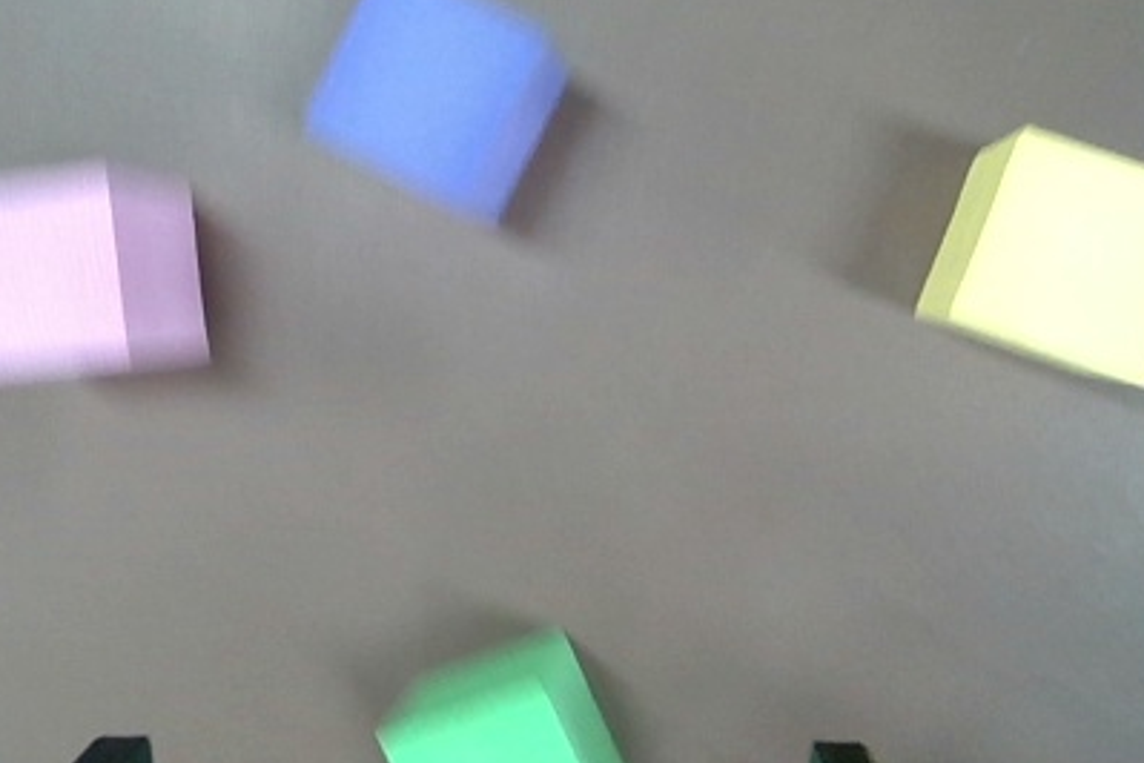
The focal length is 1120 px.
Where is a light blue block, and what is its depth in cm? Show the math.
Position in the image: (442, 84)
Opposite edges: (342, 40), (536, 138)
Apparent size = √((536 - 342)² + (138 - 40)²) = 217 px
True size ≈ 7.4 cm
Distance = focal length × true size / apparent size = 1120 × 7.4 / 217 = 38.2 cm
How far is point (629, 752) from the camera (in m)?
0.42
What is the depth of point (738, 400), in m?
0.41
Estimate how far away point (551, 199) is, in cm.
41.0
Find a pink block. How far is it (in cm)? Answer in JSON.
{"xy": [78, 285], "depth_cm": 37.2}
